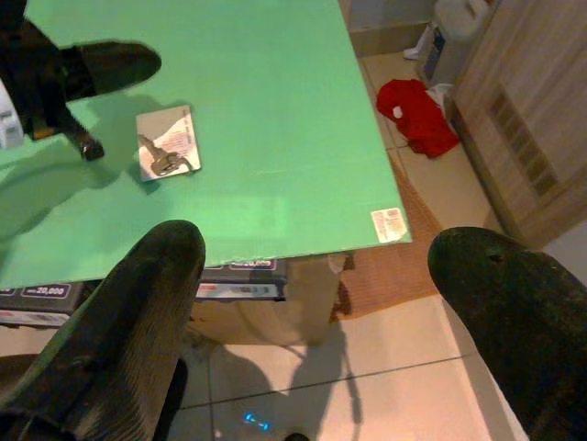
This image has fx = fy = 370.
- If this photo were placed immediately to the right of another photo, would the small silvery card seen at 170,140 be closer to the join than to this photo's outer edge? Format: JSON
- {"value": "yes"}
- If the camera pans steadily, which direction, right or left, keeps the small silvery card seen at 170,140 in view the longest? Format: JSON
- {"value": "left"}
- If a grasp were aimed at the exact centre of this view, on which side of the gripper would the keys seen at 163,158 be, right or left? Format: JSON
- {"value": "left"}
